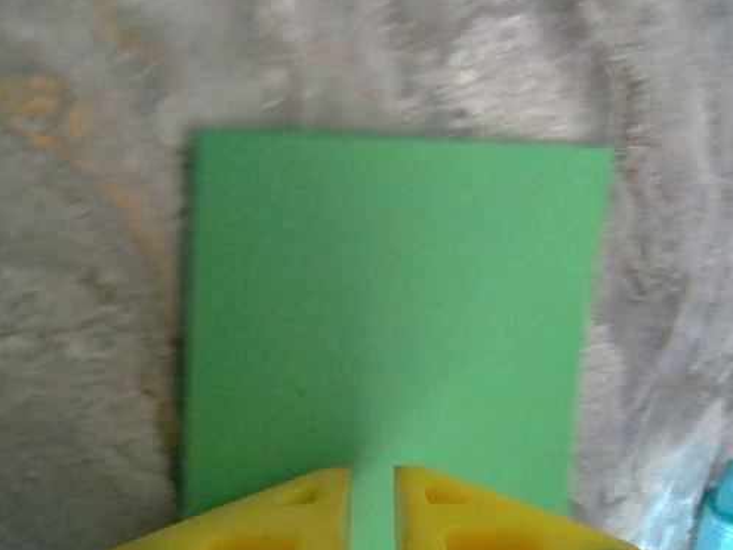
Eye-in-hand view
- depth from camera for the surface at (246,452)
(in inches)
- Around 3.1 inches.
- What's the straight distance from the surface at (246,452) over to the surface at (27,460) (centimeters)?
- I'd say 2.7 centimeters.
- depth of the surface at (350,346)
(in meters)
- Roughly 0.085 meters.
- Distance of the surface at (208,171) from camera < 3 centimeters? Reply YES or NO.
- NO.
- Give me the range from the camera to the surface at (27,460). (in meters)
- Estimated at 0.062 meters.
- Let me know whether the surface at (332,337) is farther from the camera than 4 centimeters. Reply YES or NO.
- YES.
